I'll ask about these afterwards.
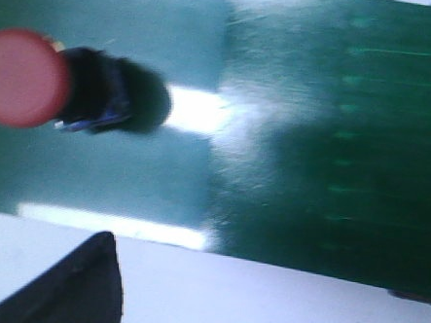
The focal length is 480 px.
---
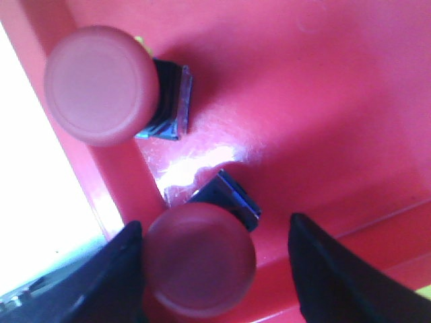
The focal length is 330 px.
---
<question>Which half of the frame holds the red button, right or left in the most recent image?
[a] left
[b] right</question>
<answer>[a]</answer>
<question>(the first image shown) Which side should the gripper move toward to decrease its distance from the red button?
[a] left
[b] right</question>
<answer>[a]</answer>
